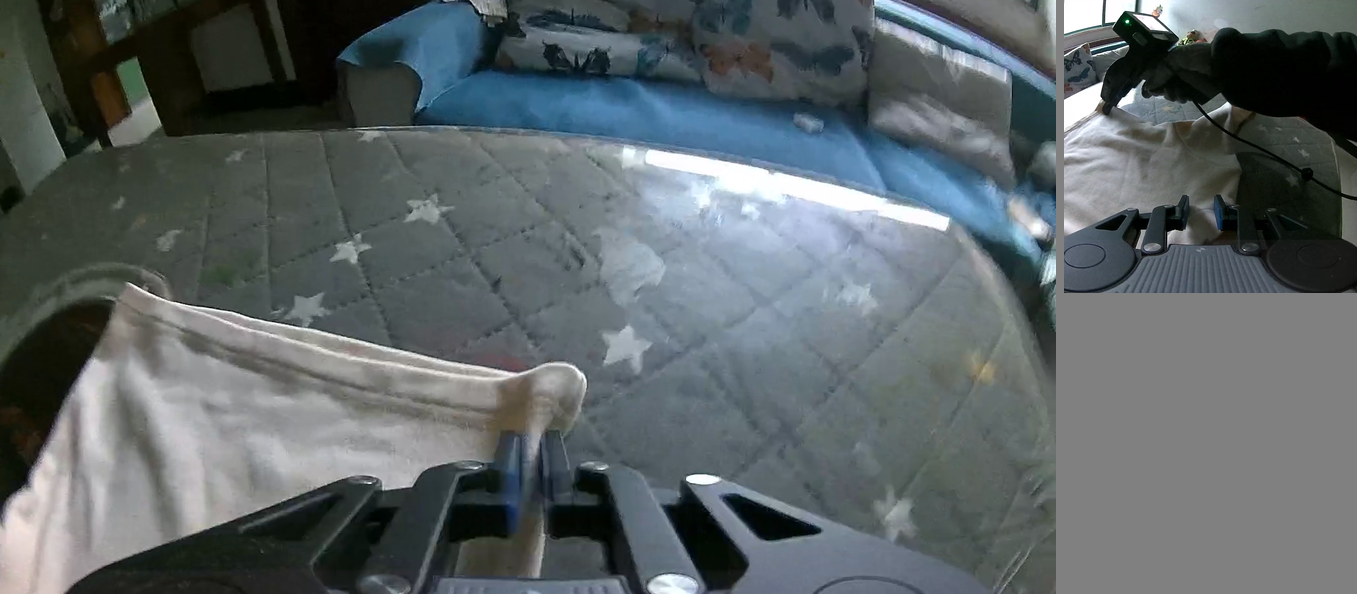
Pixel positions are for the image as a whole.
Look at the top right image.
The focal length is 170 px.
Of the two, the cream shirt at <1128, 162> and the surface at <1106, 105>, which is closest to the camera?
the cream shirt at <1128, 162>
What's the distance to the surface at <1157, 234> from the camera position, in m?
0.066 metres
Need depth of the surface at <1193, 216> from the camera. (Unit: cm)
15.1 centimetres
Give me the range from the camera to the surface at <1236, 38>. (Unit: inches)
6.8 inches
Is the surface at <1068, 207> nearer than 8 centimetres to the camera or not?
no
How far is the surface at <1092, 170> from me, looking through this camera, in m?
0.177 metres
